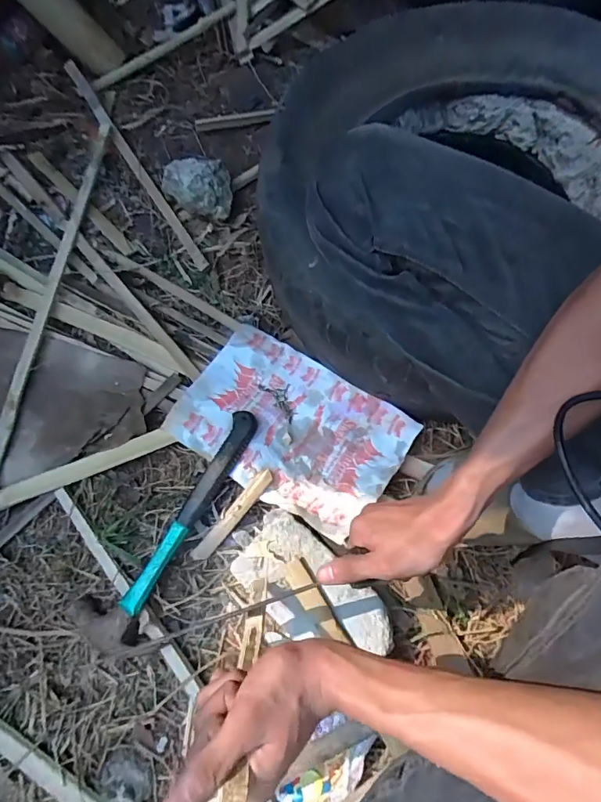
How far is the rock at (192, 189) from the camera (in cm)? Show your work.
Opposite edges: (161, 188), (232, 188)
Real size ≈ 11.9 cm
Size in pixels = 232 - 161 = 71 px
Focal length ≈ 440 px
Distance from the camera = focal length × real size / size in pixels = 440 × 11.9 / 71 = 73.7 cm
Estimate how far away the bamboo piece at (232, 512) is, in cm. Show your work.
Opposite edges: (270, 471), (195, 560)
Real size ≈ 15.6 cm
Size in pixels = √((270 - 195)² + (560 - 471)²) = 116 px
Distance from the camera = focal length × real size / size in pixels = 440 × 15.6 / 116 = 59.2 cm
